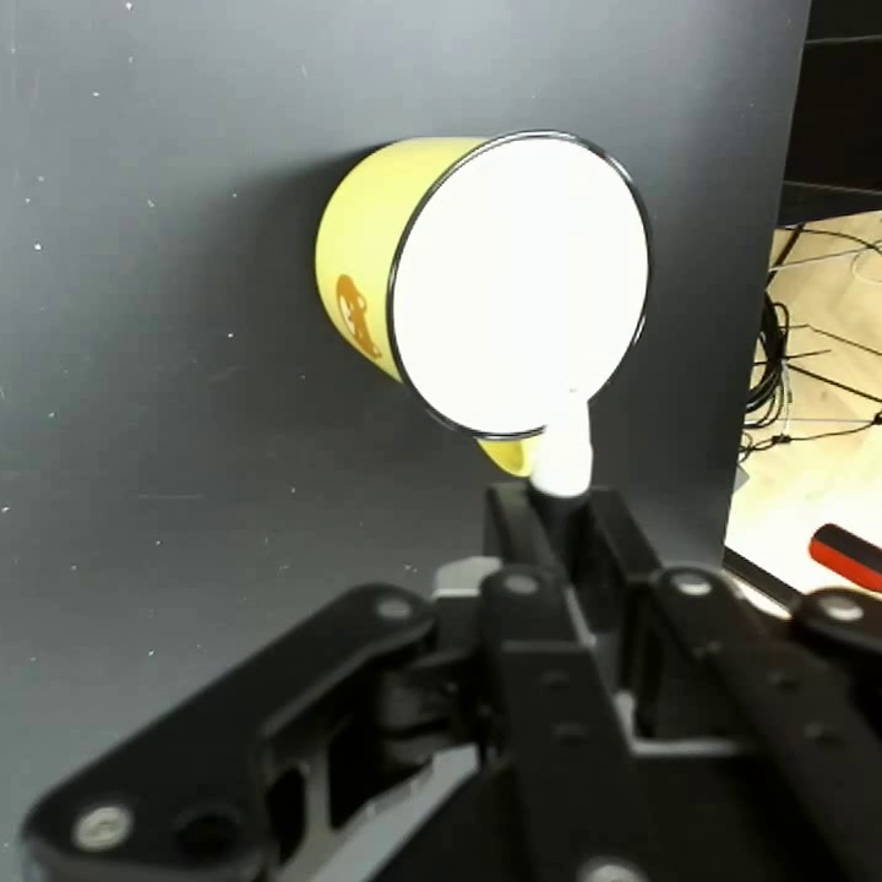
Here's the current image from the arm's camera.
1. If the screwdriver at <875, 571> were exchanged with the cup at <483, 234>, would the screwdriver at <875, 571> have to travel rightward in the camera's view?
no
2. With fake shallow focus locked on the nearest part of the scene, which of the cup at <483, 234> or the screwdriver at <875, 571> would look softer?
the screwdriver
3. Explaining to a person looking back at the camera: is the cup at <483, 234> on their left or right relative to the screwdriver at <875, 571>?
right
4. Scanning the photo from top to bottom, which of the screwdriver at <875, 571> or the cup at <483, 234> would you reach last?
the screwdriver
